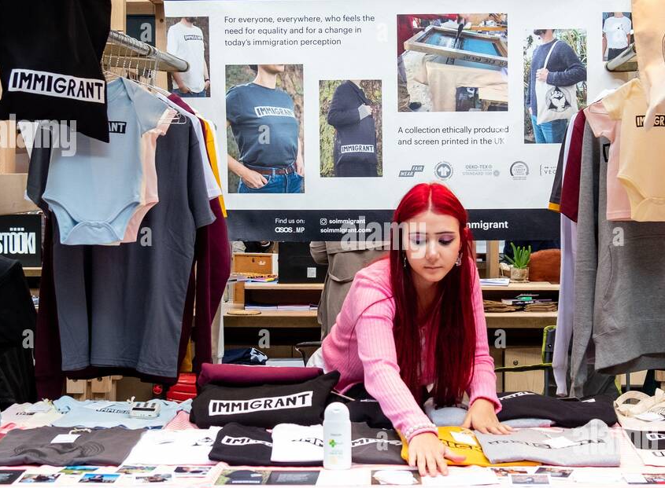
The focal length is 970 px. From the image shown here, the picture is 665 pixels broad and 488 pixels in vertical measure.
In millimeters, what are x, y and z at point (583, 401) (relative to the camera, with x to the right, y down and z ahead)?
(810, 510, 3072)

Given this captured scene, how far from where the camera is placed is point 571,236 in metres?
3.55

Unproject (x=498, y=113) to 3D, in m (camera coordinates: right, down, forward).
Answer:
(0.74, -0.58, 4.29)

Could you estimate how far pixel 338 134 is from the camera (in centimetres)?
433

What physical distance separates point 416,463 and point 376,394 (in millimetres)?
254

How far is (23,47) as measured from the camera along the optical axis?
9.68 ft

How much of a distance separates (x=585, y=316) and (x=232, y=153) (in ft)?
5.94

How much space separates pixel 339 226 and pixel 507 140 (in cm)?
84

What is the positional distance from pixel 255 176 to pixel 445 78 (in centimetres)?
95

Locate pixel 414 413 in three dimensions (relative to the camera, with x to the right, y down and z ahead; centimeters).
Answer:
(22, 46, 261)

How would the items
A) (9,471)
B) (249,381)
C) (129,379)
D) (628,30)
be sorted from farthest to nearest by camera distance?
1. (129,379)
2. (628,30)
3. (249,381)
4. (9,471)

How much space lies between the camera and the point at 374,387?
2.69 meters

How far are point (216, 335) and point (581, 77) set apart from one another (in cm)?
198

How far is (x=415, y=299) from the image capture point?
288 centimetres

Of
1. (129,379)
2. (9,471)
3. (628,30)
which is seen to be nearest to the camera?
(9,471)

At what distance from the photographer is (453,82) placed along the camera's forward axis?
14.1ft

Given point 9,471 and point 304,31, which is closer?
point 9,471

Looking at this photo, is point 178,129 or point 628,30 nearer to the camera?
point 178,129

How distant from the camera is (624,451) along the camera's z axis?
2.69m

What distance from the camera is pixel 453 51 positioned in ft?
14.0

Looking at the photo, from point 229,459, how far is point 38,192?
1.28 meters

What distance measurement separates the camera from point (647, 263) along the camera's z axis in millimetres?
3354

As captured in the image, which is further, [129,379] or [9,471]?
[129,379]
